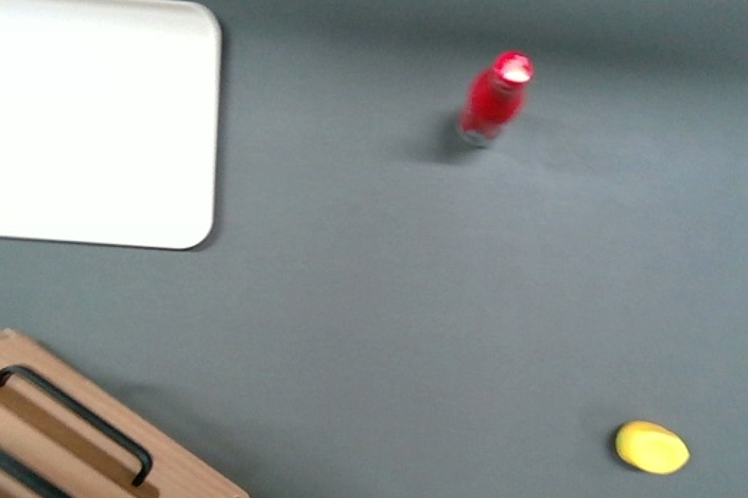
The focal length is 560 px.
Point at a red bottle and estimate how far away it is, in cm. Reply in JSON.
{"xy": [496, 97], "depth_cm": 49.9}
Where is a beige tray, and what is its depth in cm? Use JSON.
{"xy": [78, 120], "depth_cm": 62.2}
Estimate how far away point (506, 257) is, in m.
0.66
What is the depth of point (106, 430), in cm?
53.0
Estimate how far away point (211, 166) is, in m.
0.63
